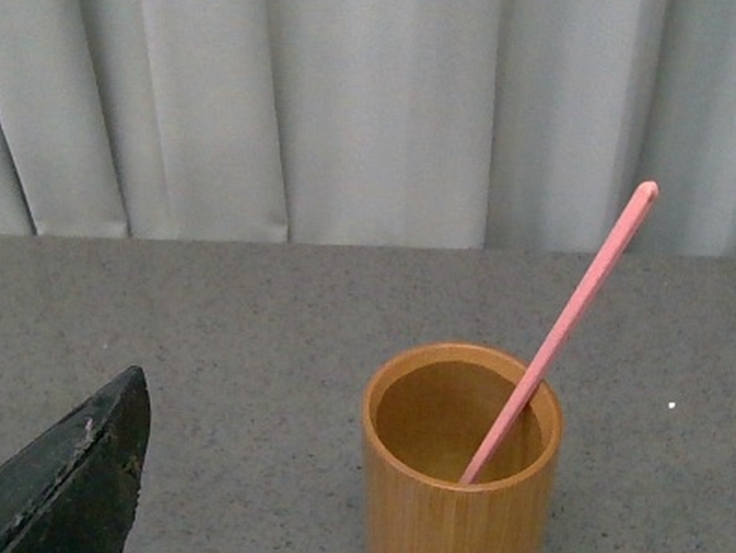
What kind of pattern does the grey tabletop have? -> Small dark speckles
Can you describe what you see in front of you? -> A thin pink stick leans in a bamboo-like brown cup on a grey surface, with a pale curtain behind it and a dark gripper finger at the lower left.
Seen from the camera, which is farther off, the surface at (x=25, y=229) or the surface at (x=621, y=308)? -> My answer is the surface at (x=25, y=229).
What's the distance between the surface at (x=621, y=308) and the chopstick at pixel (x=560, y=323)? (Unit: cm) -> About 28.6 cm apart.
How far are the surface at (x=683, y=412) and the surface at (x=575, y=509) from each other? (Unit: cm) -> That's roughly 11.2 cm.
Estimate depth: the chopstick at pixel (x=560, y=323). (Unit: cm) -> It's about 30.6 cm away.
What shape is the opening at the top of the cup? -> The opening of the cup is round.
